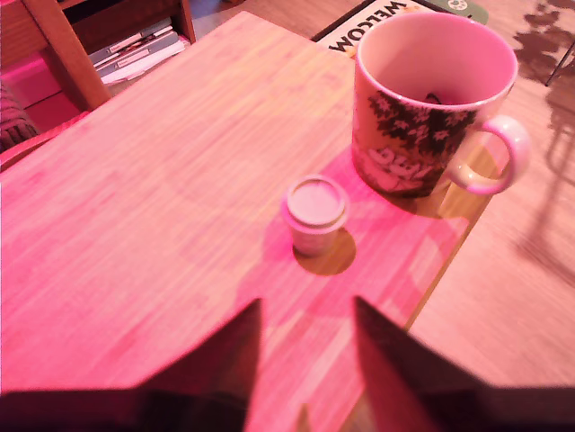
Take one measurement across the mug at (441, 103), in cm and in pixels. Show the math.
Real size: about 7.4 cm
Opposite edges: (354, 107), (501, 101)
Size in pixels = sqrt((501 - 354)^2 + (107 - 101)^2) = 147 px
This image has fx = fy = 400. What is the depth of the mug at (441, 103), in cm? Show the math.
Depth = focal length * real size / size in pixels = 400 * 7.4 / 147 = 20.1 cm
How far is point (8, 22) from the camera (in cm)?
37.4
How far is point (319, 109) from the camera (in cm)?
30.8
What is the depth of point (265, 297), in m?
0.227
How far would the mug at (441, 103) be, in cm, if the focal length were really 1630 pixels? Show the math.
Depth = focal length * real size / size in pixels = 1630 * 7.4 / 147 = 82.1 cm
